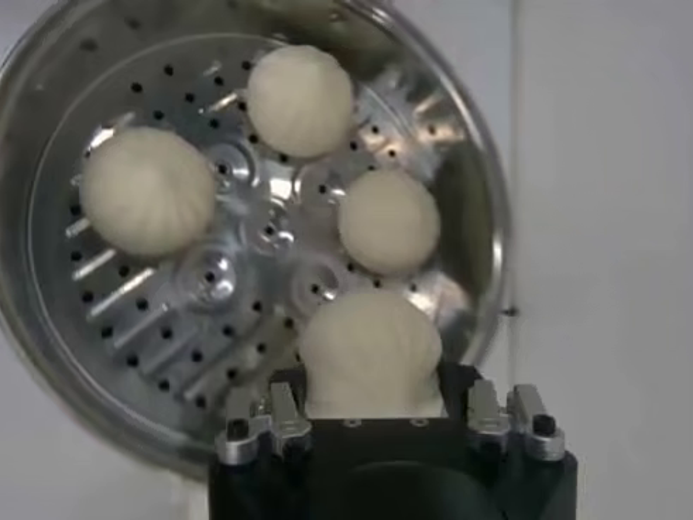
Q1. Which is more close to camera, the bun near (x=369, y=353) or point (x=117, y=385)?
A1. bun near (x=369, y=353)

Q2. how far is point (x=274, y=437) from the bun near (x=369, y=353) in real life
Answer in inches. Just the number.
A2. 3.3

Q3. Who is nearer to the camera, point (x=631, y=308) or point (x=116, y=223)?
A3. point (x=116, y=223)

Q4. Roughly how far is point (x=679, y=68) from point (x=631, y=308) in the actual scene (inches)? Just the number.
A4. 11.6

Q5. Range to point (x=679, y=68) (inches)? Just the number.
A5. 21.8

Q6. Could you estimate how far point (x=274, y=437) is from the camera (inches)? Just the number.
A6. 6.0

